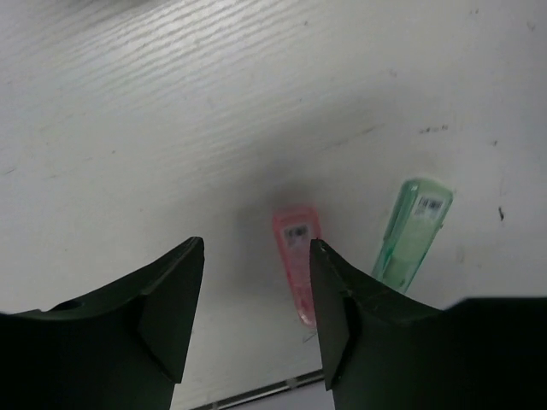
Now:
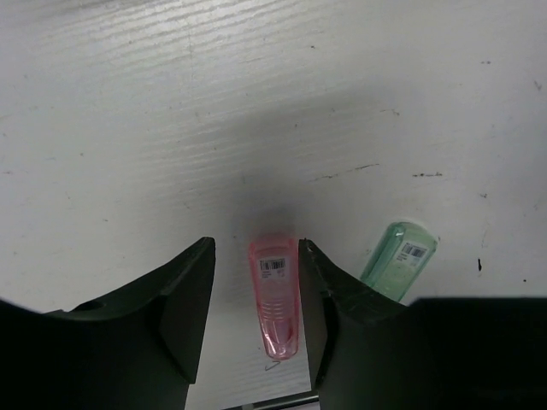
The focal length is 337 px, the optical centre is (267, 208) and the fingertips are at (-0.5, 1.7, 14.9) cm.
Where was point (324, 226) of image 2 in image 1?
[340, 193]
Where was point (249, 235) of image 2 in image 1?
[271, 208]
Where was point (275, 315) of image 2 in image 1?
[306, 282]
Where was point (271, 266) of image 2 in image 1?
[295, 233]
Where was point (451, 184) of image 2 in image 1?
[459, 135]
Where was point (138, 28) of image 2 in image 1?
[149, 31]
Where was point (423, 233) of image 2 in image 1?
[437, 186]
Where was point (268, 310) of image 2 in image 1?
[298, 278]
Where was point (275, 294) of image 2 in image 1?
[302, 261]
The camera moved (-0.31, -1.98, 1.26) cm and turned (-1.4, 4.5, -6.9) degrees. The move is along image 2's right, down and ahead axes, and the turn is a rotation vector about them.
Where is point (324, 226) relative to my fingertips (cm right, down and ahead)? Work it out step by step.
Same point in image 1: (340, 193)
Lens distortion: small
Corrected for the turn = (340, 193) rotated by (1.4, -4.5, 6.9) degrees = (315, 192)
Disparity in y = 192 - 226 = -34 px
Pixels from centre = 192 - 208 = -16 px
Depth = (focal length · move down - pixels from centre · move ahead) / disparity = (337 · (-1.98) - (-16) · 1.26) / (-34) = (-667.26 - (-20.16)) / (-34) = -647.1 / (-34) = 19.0 cm
Right of the camera = (x - centre x) · depth / focal length = (324 - 267) · 19.0 / 337 = 3.2 cm
Down from the camera = (y - centre y) · depth / focal length = (226 - 208) · 19.0 / 337 = 1.0 cm
Offset = (right, down, depth) - fingertips = (3.2, 1.0, 19.0) - (-0.5, 1.7, 14.9) = (3.7, -0.7, 4.1) cm
Between the fingers? no
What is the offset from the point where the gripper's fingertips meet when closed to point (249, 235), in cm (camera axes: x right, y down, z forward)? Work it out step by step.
Same point in image 1: (271, 208)
Lens distortion: small
Corrected for the turn = (271, 208) rotated by (1.4, -4.5, 6.9) degrees = (245, 199)
Disparity in y = 199 - 235 = -36 px
Pixels from centre = 199 - 208 = -9 px
Depth = (focal length · move down - pixels from centre · move ahead) / disparity = (337 · (-1.98) - (-9) · 1.26) / (-36) = (-667.26 - (-11.34)) / (-36) = -655.92 / (-36) = 18.2 cm
Right of the camera = (x - centre x) · depth / focal length = (249 - 267) · 18.2 / 337 = -1.0 cm
Down from the camera = (y - centre y) · depth / focal length = (235 - 208) · 18.2 / 337 = 1.5 cm
Offset = (right, down, depth) - fingertips = (-1.0, 1.5, 18.2) - (-0.5, 1.7, 14.9) = (-0.5, -0.2, 3.3) cm
Between the fingers? no
